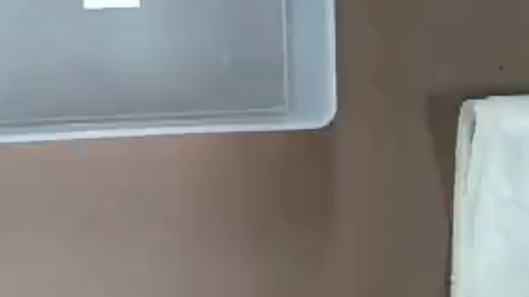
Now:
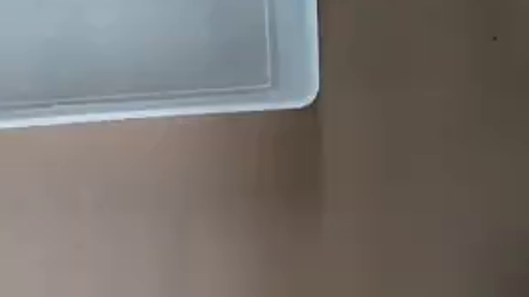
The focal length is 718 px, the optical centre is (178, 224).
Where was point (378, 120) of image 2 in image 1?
[389, 145]
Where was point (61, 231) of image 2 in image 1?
[82, 243]
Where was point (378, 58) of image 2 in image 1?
[390, 86]
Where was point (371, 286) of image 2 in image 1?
out of view
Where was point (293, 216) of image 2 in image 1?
[306, 235]
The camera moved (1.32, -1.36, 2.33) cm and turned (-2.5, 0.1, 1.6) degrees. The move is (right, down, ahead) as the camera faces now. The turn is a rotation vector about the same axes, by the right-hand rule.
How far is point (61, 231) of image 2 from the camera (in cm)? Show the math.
Same point in image 1: (82, 243)
Lens distortion: small
With the camera's turn undone = (82, 243) rotated by (2.5, -0.1, -1.6) degrees = (81, 214)
Disparity in x = 81 - 61 = 20 px
Pixels from centre = 81 - 178 = -97 px
Depth = (focal length * move right - pixels from centre * move ahead) / disparity = (718 * 1.32 - (-97) * 2.33) / 20 = (947.76 - (-226.01)) / 20 = 1173.77 / 20 = 58.7 cm
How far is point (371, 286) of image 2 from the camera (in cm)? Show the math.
Same point in image 1: out of view, so can't triangulate
Depth: about 59.4 cm
